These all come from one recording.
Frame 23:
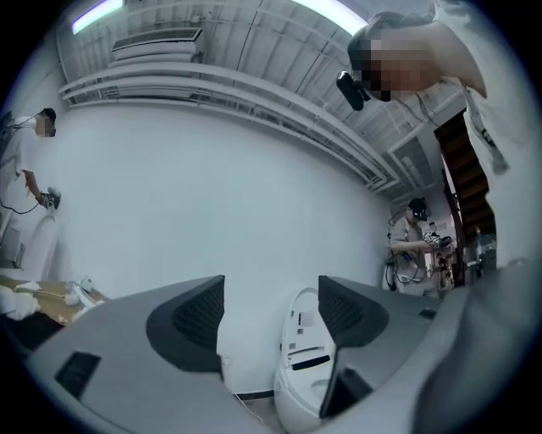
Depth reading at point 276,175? Approximately 116.4 centimetres.
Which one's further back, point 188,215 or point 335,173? Point 335,173 lies farther out.
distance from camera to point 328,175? Maybe 149.8 centimetres.
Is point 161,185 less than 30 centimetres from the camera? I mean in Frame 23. no
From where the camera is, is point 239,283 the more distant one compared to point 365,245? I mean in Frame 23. no
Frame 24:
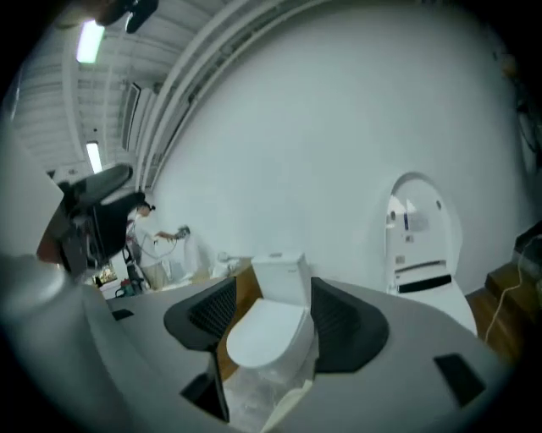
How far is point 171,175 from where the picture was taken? Roughly 188.3 centimetres from the viewpoint.
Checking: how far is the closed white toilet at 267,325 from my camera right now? I'd estimate 57.3 centimetres.
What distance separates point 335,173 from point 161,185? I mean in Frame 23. It comes to 189.1 centimetres.
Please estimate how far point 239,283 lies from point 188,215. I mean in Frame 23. My estimate is 56.1 centimetres.
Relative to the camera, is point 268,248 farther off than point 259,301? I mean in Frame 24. yes
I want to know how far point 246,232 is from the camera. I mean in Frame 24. That's 110.5 centimetres.
